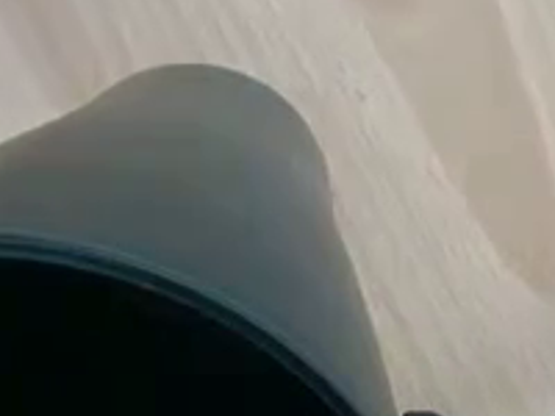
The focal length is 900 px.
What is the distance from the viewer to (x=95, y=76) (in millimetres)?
248

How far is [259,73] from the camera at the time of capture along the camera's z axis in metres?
0.25

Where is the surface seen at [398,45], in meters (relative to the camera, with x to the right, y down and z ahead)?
(0.035, -0.045, 0.260)

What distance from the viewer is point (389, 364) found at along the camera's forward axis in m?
0.26

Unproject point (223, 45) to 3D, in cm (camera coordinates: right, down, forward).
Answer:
(-1.4, -4.3, 25.1)

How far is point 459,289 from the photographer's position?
26.1cm

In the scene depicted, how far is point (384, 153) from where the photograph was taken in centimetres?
25.9

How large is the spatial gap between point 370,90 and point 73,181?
16.6 centimetres

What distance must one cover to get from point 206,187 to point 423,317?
0.16 metres

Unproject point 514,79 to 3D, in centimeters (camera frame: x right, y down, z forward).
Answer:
(7.0, -3.7, 26.4)

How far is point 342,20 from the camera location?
0.26 meters

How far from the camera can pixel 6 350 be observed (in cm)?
16.0

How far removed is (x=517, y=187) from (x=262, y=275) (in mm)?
186

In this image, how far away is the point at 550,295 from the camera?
10.35 inches

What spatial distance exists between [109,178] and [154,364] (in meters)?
0.07

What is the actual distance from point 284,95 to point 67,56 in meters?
0.06

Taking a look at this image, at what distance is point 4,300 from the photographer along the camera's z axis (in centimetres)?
16.2
